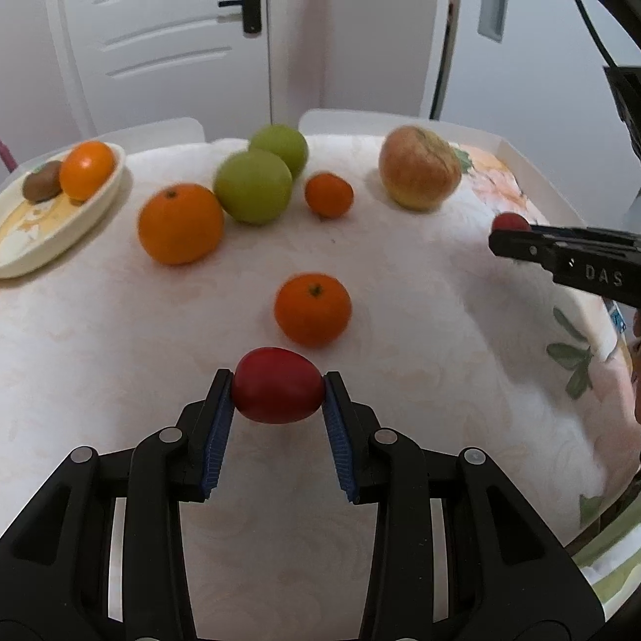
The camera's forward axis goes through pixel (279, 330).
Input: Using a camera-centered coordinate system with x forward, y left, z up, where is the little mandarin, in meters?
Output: 0.196, -0.034, 0.072
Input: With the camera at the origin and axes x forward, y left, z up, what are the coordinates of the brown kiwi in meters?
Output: 0.227, 0.248, 0.126
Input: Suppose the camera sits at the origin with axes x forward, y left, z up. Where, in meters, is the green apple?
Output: 0.181, 0.016, 0.072
